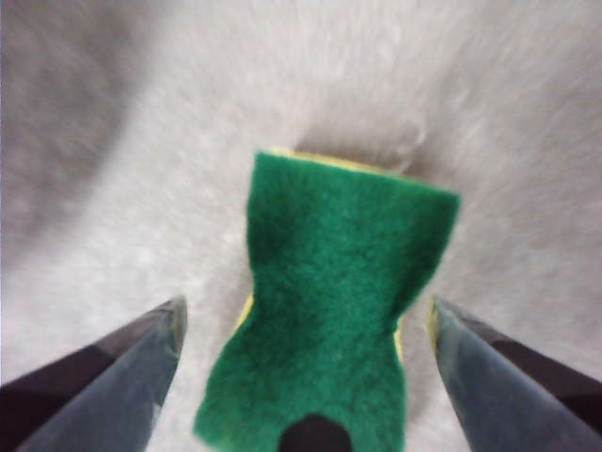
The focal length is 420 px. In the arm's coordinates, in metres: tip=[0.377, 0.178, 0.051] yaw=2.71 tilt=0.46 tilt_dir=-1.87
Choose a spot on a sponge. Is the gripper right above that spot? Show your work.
Sponge: pixel (333, 319)
Where the gripper would land: (308, 306)
Error right in the image ~ 0.008 m
Error up in the image ~ -0.003 m
Image right, in the arm's axes = (cos(yaw), sin(yaw)) = (cos(2.71), sin(2.71)) = (-0.908, 0.418)
Image up, in the arm's axes = (-sin(yaw), cos(yaw)) = (-0.418, -0.908)
Move = error right * image right + error up * image up = 0.008 * (-0.908, 0.418) + (-0.003) * (-0.418, -0.908) = (-0.006, 0.006) m
New position = tip + move = (0.377, 0.178) + (-0.006, 0.006) = (0.371, 0.184) m
Length of the move = sqrt((-0.006)**2 + 0.006**2) = 0.008 m
Lined up (within 0.02 m)? 0.008 < 0.02, so yes
